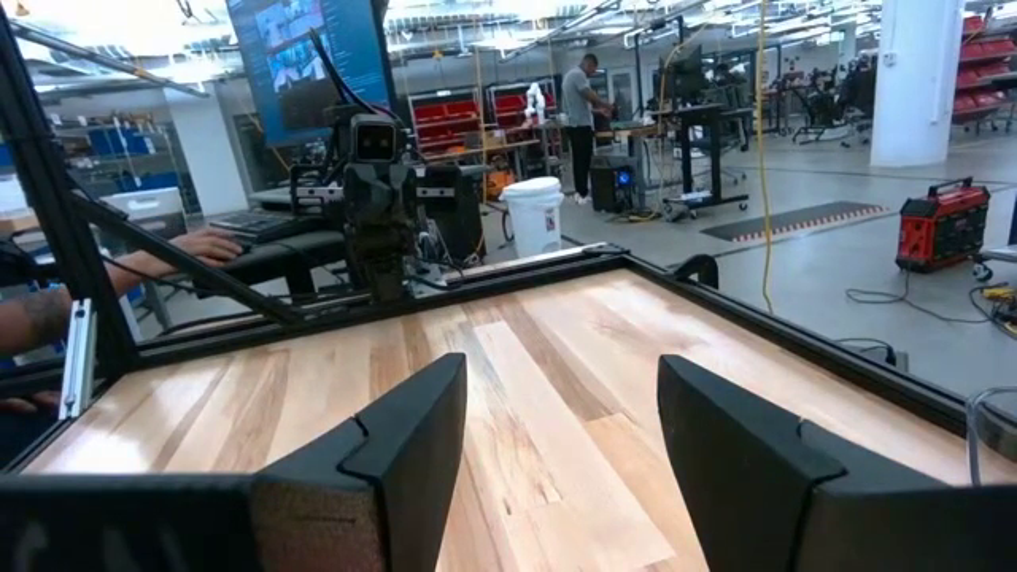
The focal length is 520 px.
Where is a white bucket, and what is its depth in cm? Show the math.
Pixel: (534, 213)
Edges: (512, 222), (559, 210)
Size in pixels = sqrt((559 - 512)^2 + (222 - 210)^2) = 49 px
True size: about 34.4 cm
Distance from the camera = focal length * true size / size in pixels = 520 * 34.4 / 49 = 365.1 cm
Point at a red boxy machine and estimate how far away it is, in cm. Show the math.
Pixel: (941, 223)
Edges: (939, 267), (947, 182)
Size in pixels = sqrt((947 - 939)^2 + (267 - 182)^2) = 85 px
True size: about 47.0 cm
Distance from the camera = focal length * true size / size in pixels = 520 * 47.0 / 85 = 287.5 cm
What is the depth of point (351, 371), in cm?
54.6
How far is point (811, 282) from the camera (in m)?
2.782
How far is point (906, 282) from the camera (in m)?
2.629
